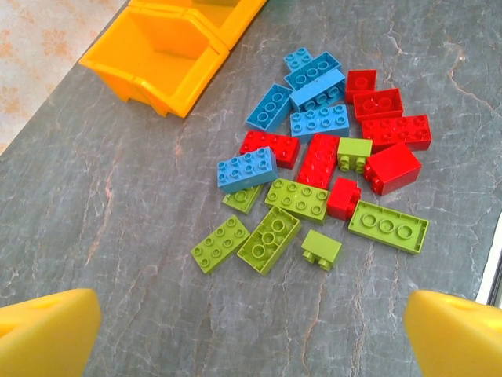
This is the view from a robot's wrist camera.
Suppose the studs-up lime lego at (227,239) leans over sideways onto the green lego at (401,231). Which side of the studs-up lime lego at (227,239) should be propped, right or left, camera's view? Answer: right
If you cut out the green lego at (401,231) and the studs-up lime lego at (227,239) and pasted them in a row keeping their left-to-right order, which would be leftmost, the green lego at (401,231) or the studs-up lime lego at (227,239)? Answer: the studs-up lime lego
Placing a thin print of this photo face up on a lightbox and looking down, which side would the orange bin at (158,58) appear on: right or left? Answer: left
